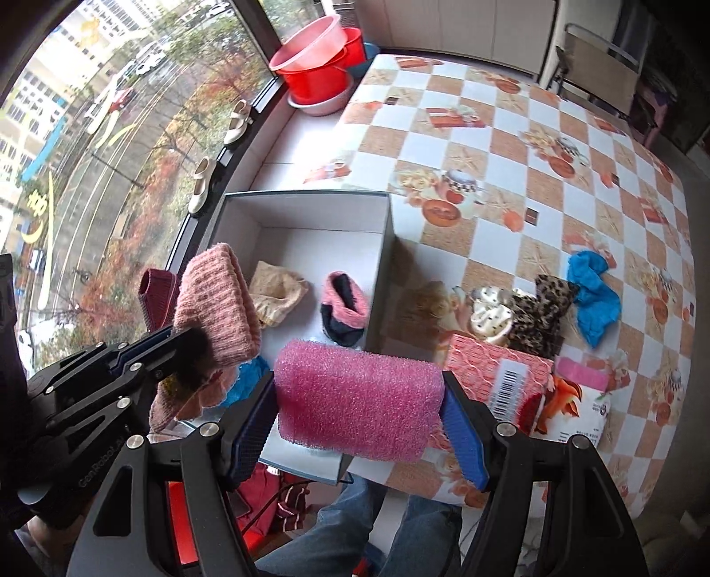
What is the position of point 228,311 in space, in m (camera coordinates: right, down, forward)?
(-0.075, 0.004, 0.146)

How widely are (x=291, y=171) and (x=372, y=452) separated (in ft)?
3.99

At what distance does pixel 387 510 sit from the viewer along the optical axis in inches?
29.84

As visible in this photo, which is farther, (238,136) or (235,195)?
(238,136)

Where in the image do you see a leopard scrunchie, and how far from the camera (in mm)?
(544,306), 236 mm

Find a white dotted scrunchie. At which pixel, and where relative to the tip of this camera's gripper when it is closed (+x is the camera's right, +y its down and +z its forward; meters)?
[491, 320], offset (0.137, -0.019, 0.132)

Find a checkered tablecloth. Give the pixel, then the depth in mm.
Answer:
(533, 178), 323 mm

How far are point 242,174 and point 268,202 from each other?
94.8cm

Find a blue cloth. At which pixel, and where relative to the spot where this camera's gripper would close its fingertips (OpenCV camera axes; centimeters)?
[593,293], offset (30.6, -5.0, 13.0)

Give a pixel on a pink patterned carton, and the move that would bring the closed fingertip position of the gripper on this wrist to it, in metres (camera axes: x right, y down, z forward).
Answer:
[497, 377], offset (0.090, 0.012, 0.028)

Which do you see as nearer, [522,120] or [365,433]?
[365,433]

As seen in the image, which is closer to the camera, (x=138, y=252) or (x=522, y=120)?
(x=522, y=120)

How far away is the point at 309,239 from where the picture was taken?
0.37 metres

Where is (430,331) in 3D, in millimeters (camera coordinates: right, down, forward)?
(87, 34, 318)

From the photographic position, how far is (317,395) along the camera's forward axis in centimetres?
10.6

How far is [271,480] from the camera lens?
0.54m

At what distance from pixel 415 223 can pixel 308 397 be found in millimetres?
295

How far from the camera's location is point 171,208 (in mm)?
2027

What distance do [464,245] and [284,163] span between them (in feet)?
3.52

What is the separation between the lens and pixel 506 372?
157mm

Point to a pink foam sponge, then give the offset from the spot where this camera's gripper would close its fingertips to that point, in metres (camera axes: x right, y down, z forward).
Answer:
(360, 395), offset (0.000, 0.000, -0.025)

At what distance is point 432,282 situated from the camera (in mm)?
328

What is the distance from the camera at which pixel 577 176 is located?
30.6 cm
